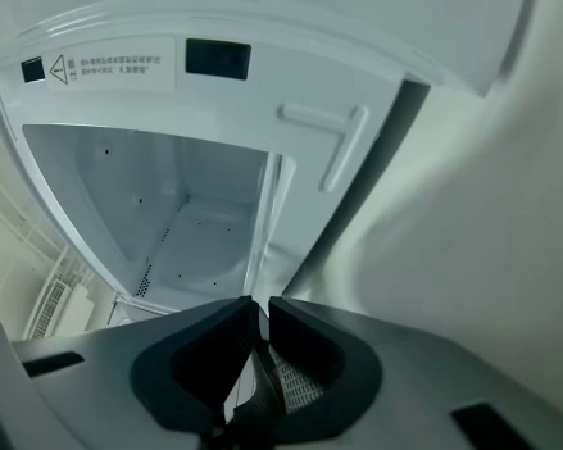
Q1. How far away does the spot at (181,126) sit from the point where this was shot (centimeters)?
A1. Close to 6.5 centimeters.

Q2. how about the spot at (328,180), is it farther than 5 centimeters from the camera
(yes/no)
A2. Yes

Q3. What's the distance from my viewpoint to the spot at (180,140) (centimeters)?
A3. 31.6 centimeters, roughly.

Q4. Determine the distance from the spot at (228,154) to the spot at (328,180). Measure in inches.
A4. roughly 12.6 inches

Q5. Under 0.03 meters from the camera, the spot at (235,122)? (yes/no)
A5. No

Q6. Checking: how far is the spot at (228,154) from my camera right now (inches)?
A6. I'd say 14.0 inches.

